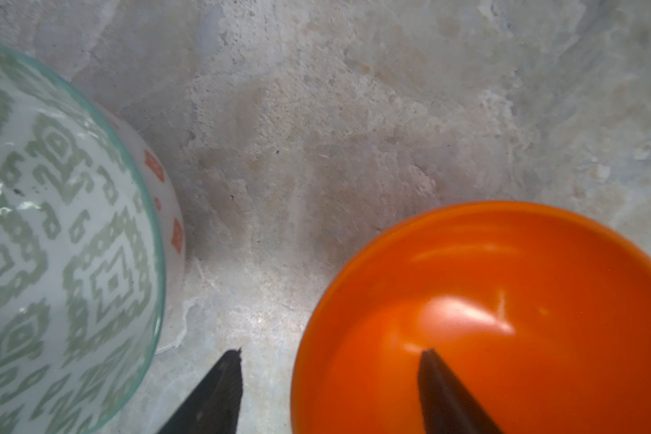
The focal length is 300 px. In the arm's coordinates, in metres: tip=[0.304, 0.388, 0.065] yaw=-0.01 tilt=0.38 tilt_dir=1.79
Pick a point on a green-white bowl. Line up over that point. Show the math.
Green-white bowl: pixel (28, 251)
Spot straight below the gripper: (326, 368)
Offset right in the picture ≈ -0.135 m
Offset up in the picture ≈ 0.025 m
Picture right, in the arm's axes = (cos(yaw), sin(yaw)) = (cos(-0.01), sin(-0.01)) = (1.000, -0.010)
Picture up, in the arm's axes = (-sin(yaw), cos(yaw)) = (0.010, 1.000)
Move = offset right · picture right + offset up · picture up = -0.135 · (1.000, -0.010) + 0.025 · (0.010, 1.000) = (-0.135, 0.026) m
Goal = tip + move = (0.304, 0.388) + (-0.135, 0.026) = (0.169, 0.414) m
Length of the move = √((-0.135)² + 0.026²) = 0.137 m
Lined up before the move (within 0.02 m)? 0.137 ≥ 0.02, so no
